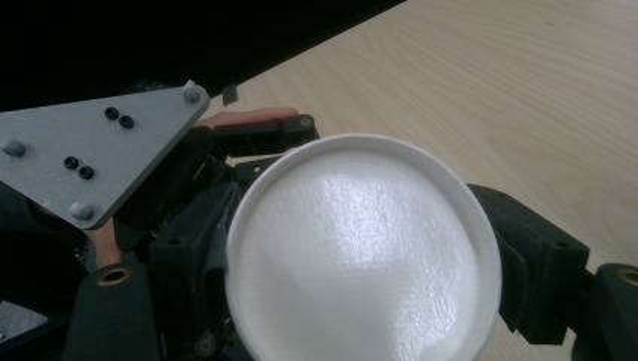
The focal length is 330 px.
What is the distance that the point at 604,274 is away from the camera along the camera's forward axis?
0.061 m

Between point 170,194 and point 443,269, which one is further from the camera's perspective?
point 170,194

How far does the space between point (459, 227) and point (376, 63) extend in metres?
0.343

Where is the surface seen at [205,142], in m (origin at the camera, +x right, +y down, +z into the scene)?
(-0.056, -0.019, 0.163)

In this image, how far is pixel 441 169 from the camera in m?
0.079

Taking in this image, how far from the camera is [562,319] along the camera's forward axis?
6.9cm

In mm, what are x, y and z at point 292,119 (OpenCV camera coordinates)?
(-13, -32, 171)

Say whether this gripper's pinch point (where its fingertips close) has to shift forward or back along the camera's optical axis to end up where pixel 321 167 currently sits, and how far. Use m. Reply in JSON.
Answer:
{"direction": "back", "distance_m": 0.031}

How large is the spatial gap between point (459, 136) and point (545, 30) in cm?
17.0

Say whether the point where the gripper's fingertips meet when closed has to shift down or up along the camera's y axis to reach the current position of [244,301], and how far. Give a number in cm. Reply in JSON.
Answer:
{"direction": "down", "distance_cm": 2.0}

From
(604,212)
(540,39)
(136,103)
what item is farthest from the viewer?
(540,39)

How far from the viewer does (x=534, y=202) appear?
22.3 centimetres

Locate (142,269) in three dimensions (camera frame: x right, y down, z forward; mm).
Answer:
(-35, 18, 65)

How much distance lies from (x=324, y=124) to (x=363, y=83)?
71 mm

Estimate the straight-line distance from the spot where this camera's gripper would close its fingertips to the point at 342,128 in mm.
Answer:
228

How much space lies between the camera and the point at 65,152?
11.7 centimetres

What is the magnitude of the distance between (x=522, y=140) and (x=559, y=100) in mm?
56

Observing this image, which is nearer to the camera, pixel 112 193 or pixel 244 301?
pixel 244 301

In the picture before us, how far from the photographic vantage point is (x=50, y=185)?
0.377 feet

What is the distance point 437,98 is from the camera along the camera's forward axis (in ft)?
1.044

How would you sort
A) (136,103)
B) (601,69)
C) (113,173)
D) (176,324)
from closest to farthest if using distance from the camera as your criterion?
(176,324) → (113,173) → (136,103) → (601,69)

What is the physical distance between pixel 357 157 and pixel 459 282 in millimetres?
37

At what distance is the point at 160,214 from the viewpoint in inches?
5.51

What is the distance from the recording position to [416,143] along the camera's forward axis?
290 millimetres

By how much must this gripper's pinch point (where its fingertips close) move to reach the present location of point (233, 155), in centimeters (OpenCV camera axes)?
(-5.3, -2.0, 6.0)

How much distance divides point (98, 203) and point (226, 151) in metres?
0.072
